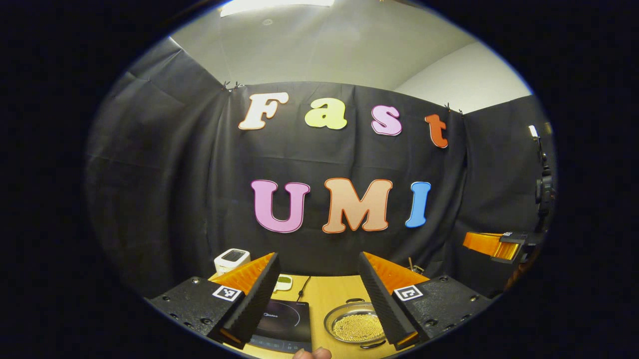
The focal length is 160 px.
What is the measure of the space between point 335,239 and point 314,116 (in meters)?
0.720

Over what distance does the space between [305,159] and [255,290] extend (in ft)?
2.339

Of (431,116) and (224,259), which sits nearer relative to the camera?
(224,259)

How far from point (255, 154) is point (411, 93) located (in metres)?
1.930

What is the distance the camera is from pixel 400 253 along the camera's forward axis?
726 millimetres

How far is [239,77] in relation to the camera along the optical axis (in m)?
0.946

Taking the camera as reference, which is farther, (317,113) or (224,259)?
(317,113)

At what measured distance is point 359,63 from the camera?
1.409 metres

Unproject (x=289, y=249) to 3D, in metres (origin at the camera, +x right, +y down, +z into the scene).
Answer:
(-0.153, 0.392, 0.733)

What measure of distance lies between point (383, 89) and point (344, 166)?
0.635m

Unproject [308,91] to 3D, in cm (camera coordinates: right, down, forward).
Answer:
(-6.6, -60.1, 79.8)

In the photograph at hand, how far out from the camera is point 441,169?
2.442ft

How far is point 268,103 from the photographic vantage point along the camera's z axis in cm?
80.0

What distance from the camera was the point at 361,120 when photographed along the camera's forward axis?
768 millimetres

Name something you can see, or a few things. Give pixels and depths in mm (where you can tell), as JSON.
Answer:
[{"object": "white toaster", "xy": [232, 259], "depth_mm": 567}, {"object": "counter", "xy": [332, 292], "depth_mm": 577}, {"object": "pot", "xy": [355, 324]}, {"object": "induction cooktop", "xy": [283, 324]}]

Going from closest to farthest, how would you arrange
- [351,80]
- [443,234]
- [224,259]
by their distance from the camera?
[224,259]
[443,234]
[351,80]

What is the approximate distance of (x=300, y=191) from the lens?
2.417 feet

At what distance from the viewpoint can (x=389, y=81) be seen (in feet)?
5.597
